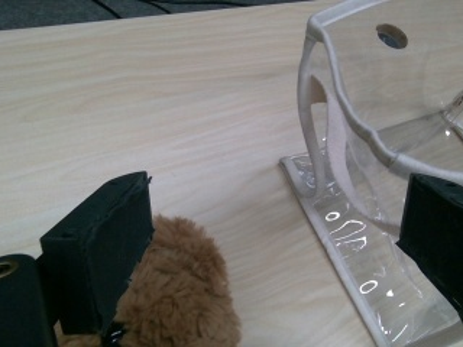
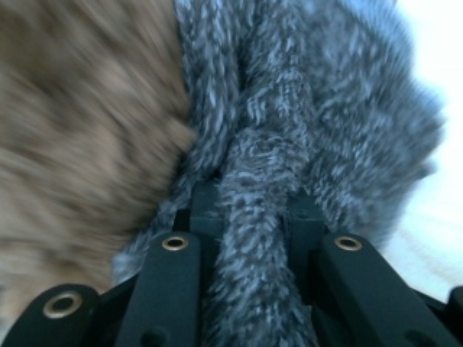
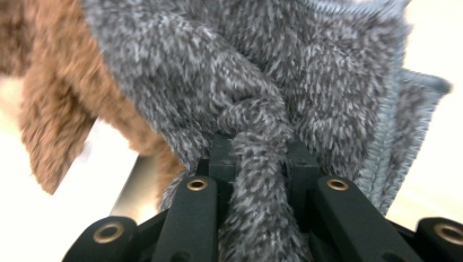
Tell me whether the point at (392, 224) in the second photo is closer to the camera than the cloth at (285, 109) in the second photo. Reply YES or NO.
NO
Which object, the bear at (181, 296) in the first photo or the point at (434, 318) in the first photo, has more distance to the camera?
The point at (434, 318) in the first photo
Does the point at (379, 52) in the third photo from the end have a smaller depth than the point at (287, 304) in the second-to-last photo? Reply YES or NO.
NO
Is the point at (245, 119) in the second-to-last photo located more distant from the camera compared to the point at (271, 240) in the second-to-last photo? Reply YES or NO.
YES
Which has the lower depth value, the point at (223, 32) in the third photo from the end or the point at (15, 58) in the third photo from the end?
The point at (15, 58) in the third photo from the end
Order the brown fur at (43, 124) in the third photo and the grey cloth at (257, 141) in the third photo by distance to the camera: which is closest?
The grey cloth
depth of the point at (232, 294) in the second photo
6.7 cm
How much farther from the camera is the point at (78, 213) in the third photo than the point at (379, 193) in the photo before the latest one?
4.8 cm
